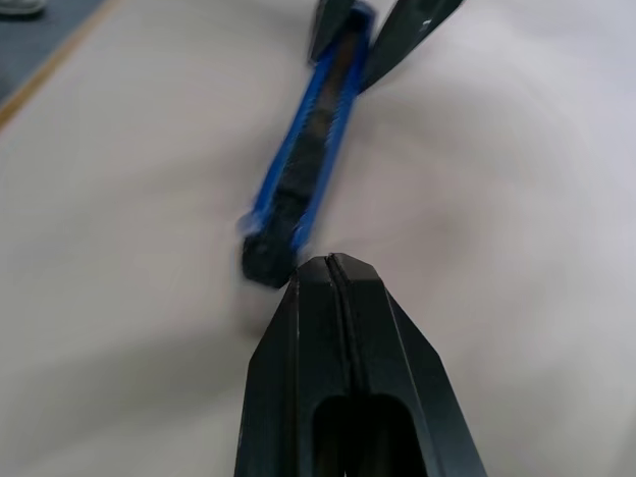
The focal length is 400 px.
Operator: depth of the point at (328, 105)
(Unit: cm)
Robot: 12.3 cm
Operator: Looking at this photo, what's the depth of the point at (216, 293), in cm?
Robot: 9.6 cm
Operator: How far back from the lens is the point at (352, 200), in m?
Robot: 0.120 m
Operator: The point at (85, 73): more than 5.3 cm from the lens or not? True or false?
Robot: True
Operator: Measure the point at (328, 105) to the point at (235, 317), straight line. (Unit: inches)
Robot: 2.7 in
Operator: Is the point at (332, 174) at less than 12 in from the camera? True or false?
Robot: True
